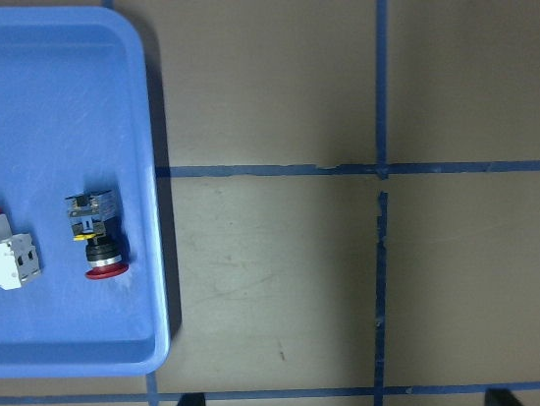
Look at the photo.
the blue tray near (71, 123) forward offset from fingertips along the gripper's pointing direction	11 in
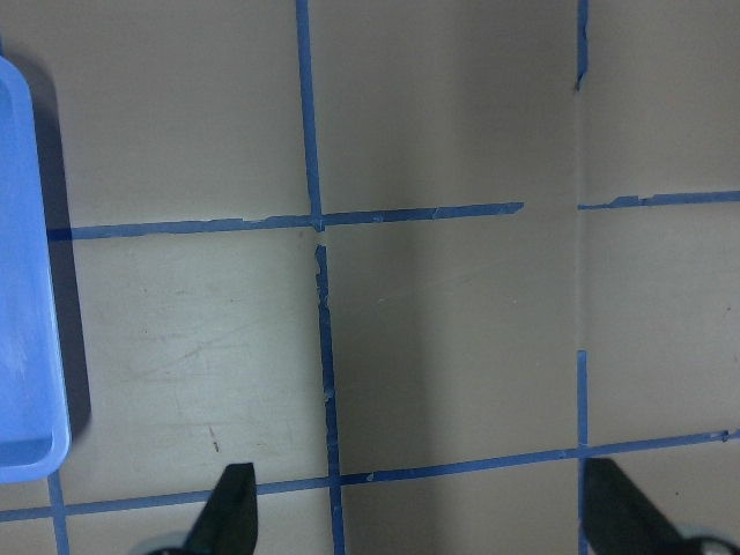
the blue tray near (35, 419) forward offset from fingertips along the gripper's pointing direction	11 in
